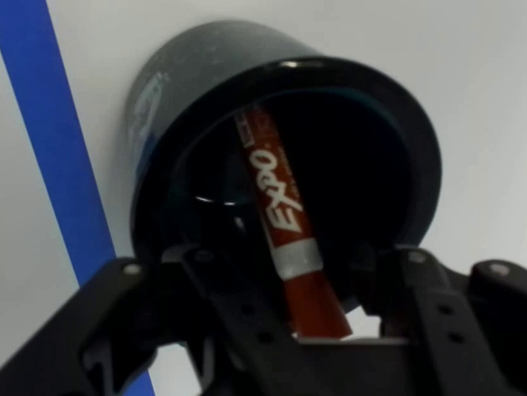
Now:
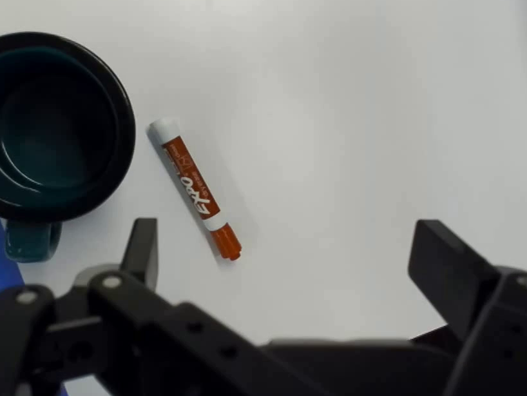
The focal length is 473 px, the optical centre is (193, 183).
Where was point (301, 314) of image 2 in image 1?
hidden
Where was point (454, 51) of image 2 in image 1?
out of view
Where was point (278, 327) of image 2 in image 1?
hidden
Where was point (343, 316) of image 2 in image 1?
hidden
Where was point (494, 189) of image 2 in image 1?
out of view
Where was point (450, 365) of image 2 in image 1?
on the gripper
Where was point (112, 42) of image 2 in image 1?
[315, 0]
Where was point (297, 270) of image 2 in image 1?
hidden
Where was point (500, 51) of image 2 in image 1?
out of view
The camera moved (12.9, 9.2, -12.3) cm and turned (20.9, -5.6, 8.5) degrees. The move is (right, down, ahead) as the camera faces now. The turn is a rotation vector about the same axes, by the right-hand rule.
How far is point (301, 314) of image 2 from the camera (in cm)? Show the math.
Same point in image 1: hidden, so can't triangulate
Depth: about 38.6 cm
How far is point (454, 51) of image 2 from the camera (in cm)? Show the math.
Same point in image 1: out of view, so can't triangulate
Depth: about 38.1 cm
